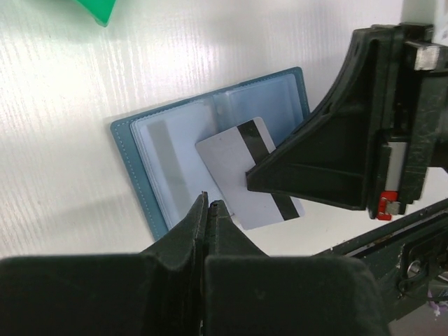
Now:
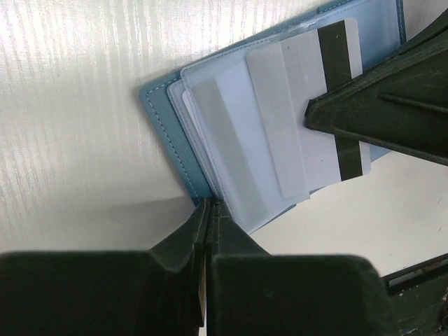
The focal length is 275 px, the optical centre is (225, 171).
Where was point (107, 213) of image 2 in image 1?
[65, 217]
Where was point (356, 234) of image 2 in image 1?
hidden
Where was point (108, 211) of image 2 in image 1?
[65, 215]
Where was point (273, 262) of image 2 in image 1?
on the gripper
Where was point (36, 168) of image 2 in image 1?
[8, 189]
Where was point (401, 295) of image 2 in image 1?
hidden
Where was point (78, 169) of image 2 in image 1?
[39, 187]
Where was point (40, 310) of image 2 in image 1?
on the gripper
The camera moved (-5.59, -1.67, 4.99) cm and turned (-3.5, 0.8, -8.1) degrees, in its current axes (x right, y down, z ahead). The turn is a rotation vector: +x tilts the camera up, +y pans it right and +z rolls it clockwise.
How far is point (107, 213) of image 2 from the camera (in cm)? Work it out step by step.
Match in image 1: (65, 217)
Lens distortion: small
With the camera's turn undone = (65, 217) rotated by (3.5, -0.8, 8.1) degrees = (57, 177)
Parallax in x = 57 - 107 = -50 px
Pixels from centre = 57 - 225 = -168 px
Depth = (focal length × move right - pixels from centre × move ahead) / parallax = (275 × (-5.59) - (-168) × 4.99) / (-50) = (-1537.25 - (-838.32)) / (-50) = -698.93 / (-50) = 14.0 cm
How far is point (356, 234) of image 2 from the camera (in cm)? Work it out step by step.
Match in image 1: hidden, so can't triangulate
Estimated depth ≈ 21.9 cm
